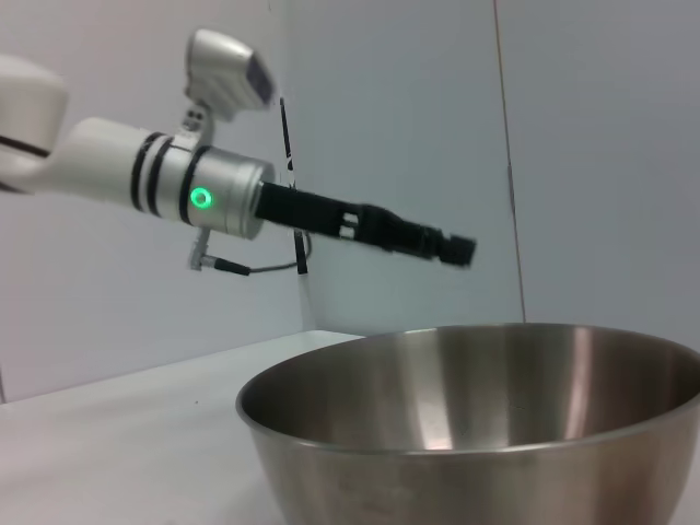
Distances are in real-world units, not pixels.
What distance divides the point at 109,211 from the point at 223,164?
415 mm

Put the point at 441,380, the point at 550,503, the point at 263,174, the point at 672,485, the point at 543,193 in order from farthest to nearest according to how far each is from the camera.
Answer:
the point at 543,193 → the point at 263,174 → the point at 441,380 → the point at 672,485 → the point at 550,503

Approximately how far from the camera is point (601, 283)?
639mm

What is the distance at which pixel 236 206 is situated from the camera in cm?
46.7

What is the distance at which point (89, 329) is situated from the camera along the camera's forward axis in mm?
815

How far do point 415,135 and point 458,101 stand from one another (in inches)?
3.10

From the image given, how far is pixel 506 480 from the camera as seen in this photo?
9.27 inches

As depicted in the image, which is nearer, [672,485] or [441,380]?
[672,485]

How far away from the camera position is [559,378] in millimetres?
384

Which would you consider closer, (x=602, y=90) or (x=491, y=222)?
(x=602, y=90)

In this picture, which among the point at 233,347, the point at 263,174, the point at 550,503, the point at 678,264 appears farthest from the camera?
the point at 233,347

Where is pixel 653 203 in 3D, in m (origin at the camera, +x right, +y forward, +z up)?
(0.260, 0.586, 0.053)

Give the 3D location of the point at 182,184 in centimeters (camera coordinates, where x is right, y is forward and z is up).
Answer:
(-12.2, 46.2, 5.6)

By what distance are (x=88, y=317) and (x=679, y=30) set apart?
697 mm

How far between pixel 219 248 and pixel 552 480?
0.739 meters

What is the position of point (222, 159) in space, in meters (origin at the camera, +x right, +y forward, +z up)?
(-0.096, 0.472, 0.075)

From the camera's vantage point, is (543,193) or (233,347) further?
(233,347)

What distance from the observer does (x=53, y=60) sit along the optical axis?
777mm

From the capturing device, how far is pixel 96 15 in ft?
2.649

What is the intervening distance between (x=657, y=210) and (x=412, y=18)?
1.172 ft

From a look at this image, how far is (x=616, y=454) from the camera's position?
0.792 feet

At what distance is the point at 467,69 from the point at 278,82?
353mm

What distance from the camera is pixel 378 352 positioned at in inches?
16.81
